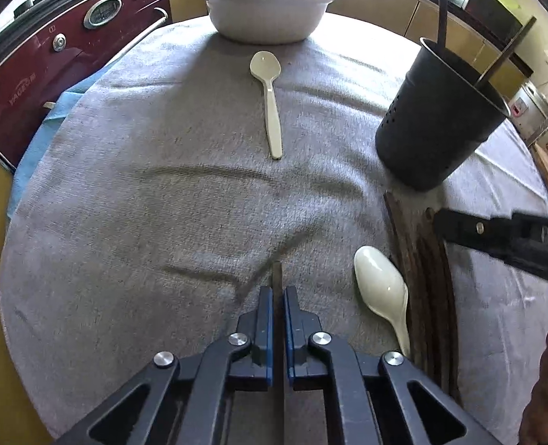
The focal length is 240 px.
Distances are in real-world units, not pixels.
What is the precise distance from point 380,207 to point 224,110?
0.487ft

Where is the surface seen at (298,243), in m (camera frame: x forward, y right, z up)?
(0.142, 0.015, -0.013)

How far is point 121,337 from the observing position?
108 mm

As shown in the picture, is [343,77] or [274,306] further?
[343,77]

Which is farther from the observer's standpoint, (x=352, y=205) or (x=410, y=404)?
(x=352, y=205)

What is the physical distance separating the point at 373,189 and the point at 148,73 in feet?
0.896

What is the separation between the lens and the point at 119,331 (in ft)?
0.360

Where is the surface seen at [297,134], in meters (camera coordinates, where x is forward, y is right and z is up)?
(0.177, 0.019, 0.070)

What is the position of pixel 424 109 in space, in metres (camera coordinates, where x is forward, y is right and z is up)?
(0.117, 0.097, 0.074)

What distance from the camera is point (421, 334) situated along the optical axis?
0.119 m

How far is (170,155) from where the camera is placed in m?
0.161

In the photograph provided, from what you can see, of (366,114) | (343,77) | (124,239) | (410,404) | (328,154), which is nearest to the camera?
(410,404)

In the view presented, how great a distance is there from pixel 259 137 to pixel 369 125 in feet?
0.343

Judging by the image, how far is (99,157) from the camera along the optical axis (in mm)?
156

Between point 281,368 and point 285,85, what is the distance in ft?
0.771

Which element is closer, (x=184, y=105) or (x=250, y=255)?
(x=250, y=255)

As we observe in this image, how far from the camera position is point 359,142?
0.593ft

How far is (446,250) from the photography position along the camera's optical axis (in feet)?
0.489

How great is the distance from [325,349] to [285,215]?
0.298 feet

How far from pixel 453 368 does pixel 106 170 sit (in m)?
0.304

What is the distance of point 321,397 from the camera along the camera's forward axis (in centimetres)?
10.6

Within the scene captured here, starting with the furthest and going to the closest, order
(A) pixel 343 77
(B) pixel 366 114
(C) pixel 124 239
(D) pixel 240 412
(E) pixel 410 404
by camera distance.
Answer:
1. (A) pixel 343 77
2. (B) pixel 366 114
3. (C) pixel 124 239
4. (D) pixel 240 412
5. (E) pixel 410 404

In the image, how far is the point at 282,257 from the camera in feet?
0.451
